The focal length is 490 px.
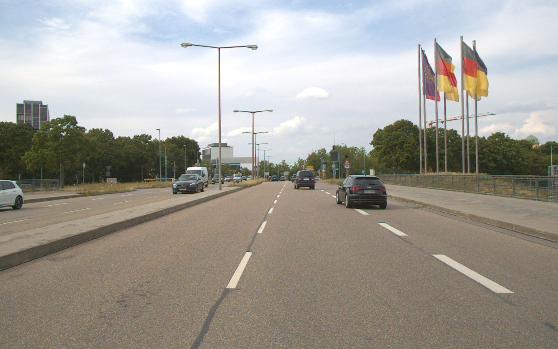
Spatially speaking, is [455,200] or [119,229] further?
[455,200]

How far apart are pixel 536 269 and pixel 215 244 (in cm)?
597

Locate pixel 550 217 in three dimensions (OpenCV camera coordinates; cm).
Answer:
(798, 121, 1441)

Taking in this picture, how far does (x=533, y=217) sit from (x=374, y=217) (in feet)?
16.0

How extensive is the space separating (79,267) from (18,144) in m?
77.4

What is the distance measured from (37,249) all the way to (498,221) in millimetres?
12466

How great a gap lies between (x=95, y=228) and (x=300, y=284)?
620cm

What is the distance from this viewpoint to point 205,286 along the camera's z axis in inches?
251

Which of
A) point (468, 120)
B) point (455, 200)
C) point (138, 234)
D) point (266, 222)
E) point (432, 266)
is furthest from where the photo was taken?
point (468, 120)

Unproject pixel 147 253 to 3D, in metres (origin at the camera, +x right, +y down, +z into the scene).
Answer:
(-2.40, 1.37, 9.03)

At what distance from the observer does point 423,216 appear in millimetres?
17512

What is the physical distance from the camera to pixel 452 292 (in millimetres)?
6150

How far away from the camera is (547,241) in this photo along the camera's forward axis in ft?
36.6

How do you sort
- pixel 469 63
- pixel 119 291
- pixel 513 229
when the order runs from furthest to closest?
pixel 469 63, pixel 513 229, pixel 119 291

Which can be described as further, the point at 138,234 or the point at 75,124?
the point at 75,124

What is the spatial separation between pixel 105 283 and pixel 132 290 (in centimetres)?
60

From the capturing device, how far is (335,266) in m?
7.93

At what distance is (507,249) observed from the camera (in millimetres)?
9845

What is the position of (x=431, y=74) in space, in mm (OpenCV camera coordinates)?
(22719, -14245, 73103)

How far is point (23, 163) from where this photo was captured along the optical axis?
7775 cm

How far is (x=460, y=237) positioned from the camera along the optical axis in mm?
11854

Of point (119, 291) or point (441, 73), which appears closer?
point (119, 291)

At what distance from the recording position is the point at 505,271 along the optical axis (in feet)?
25.1
